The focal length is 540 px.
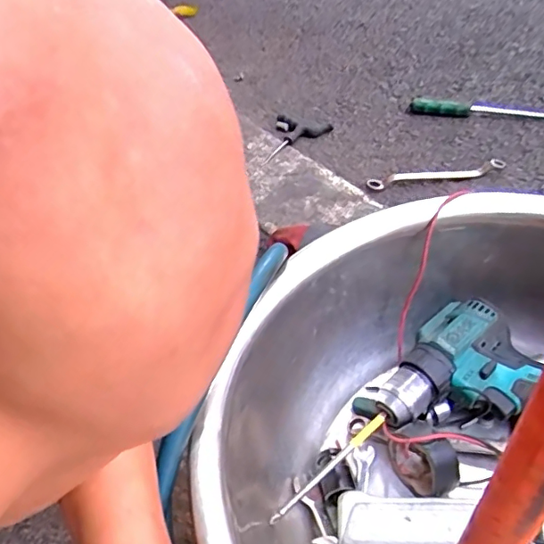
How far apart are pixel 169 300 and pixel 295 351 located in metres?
0.381

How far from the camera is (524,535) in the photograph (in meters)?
0.257

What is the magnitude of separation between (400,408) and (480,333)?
0.098 meters

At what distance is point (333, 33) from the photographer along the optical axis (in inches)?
45.63

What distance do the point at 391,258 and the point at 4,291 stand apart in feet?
1.485

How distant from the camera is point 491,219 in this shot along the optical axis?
48.4 cm

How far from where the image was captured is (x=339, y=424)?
1.633 ft

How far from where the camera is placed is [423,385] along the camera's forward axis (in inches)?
17.96

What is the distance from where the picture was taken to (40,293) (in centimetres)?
9.3

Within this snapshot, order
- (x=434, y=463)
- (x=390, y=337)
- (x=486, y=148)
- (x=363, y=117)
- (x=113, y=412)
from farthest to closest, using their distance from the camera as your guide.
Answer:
(x=363, y=117) → (x=486, y=148) → (x=390, y=337) → (x=434, y=463) → (x=113, y=412)

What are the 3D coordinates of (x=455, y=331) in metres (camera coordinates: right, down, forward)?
(0.160, 0.052, 0.477)

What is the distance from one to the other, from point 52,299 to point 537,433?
0.189 metres

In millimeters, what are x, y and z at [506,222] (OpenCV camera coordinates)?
(207, -44, 480)

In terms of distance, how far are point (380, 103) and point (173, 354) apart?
907 millimetres

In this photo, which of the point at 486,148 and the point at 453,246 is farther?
the point at 486,148

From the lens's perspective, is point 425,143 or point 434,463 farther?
point 425,143

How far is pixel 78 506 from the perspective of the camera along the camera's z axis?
29.1 cm

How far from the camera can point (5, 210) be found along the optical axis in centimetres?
8.5

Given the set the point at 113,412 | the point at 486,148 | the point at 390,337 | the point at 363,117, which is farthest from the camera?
the point at 363,117

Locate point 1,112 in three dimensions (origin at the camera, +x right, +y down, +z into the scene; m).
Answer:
(-0.039, -0.023, 0.078)

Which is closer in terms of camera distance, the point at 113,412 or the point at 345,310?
the point at 113,412

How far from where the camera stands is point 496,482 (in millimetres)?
244

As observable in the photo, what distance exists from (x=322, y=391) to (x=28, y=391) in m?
0.425
